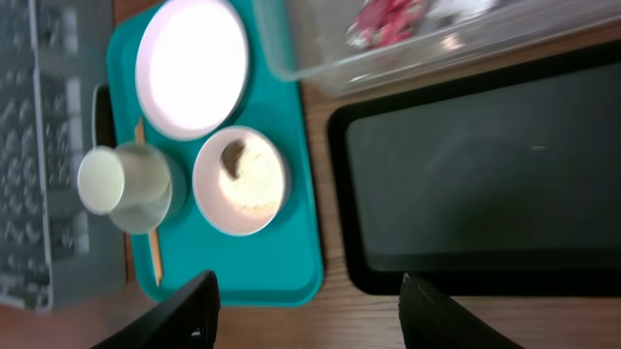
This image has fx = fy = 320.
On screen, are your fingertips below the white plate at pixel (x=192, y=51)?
Yes.
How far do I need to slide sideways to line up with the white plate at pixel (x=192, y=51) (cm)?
Looks like 15.5 cm to the left.
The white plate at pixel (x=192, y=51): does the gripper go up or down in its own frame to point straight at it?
For pointing at the white plate at pixel (x=192, y=51), the required vertical shift in gripper coordinates is up.
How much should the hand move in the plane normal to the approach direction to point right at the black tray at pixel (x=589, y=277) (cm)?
To center the black tray at pixel (x=589, y=277) on the tool axis, the gripper moves 23.5 cm to the right and 11.7 cm down.
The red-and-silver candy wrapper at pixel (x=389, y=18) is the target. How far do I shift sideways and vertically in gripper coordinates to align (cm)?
To line the gripper up with the red-and-silver candy wrapper at pixel (x=389, y=18) in its own frame, it should move 7.6 cm to the right and 8.1 cm up.
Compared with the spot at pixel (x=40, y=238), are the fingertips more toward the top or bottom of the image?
The fingertips are closer to the bottom edge than the spot at pixel (x=40, y=238).
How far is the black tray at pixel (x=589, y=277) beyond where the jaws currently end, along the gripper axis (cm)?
Roughly 13.1 cm ahead of the tips.
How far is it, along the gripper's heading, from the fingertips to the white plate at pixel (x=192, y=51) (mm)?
The white plate at pixel (x=192, y=51) is 370 mm ahead.
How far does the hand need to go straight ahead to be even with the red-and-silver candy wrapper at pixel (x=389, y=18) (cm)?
That'd be 26.1 cm.
